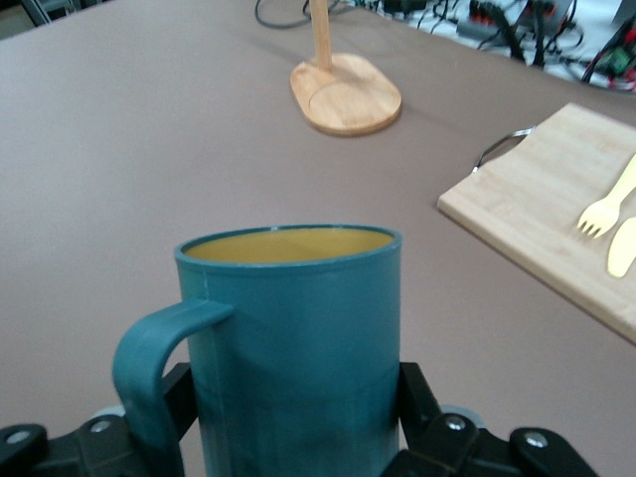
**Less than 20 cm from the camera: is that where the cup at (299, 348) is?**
Yep.

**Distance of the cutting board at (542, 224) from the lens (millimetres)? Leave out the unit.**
361

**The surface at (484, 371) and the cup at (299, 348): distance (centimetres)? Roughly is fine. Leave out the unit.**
24

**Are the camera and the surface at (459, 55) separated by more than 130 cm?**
Nope.

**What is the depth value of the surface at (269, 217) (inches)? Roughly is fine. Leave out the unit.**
17

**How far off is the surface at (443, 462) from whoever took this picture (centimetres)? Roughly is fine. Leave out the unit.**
9

